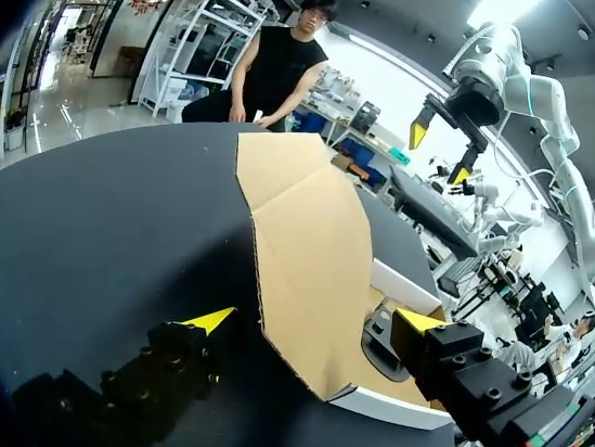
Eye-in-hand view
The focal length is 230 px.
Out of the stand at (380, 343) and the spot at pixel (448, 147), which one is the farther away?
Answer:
the spot at pixel (448, 147)
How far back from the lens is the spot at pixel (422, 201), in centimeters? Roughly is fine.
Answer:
approx. 129 centimeters
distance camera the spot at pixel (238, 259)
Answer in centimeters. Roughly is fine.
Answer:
approx. 24 centimeters
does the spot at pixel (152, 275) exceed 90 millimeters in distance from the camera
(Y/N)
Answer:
Y
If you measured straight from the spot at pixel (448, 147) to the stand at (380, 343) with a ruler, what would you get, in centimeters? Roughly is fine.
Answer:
approx. 497 centimeters
